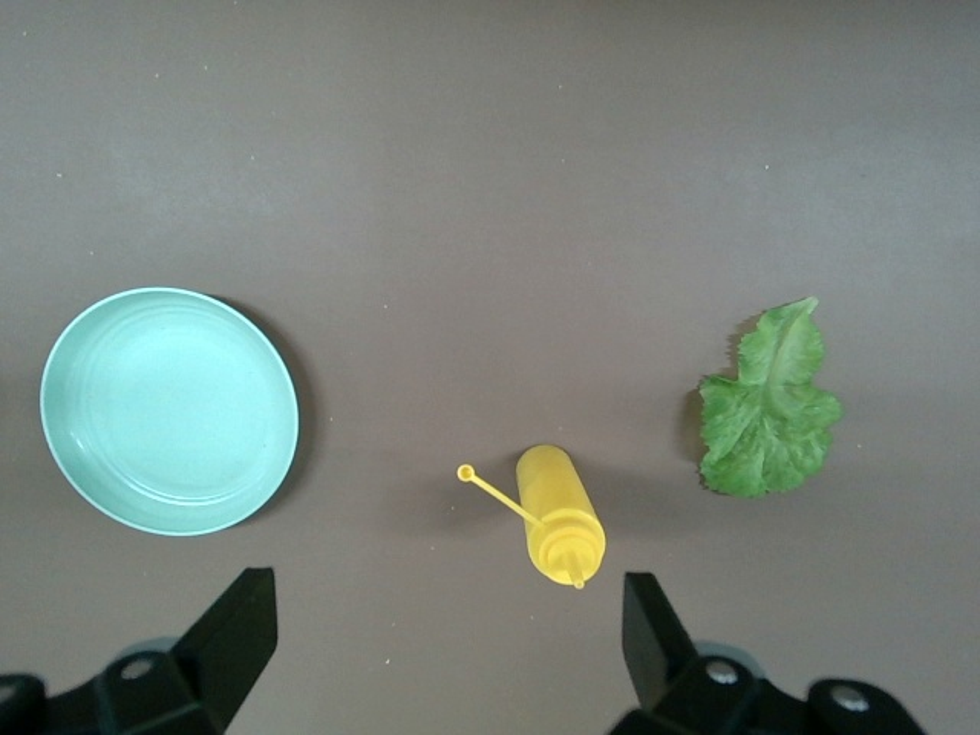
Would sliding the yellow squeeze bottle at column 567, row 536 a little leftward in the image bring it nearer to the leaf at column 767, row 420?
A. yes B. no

B

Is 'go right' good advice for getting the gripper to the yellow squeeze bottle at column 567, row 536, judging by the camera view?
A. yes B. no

A

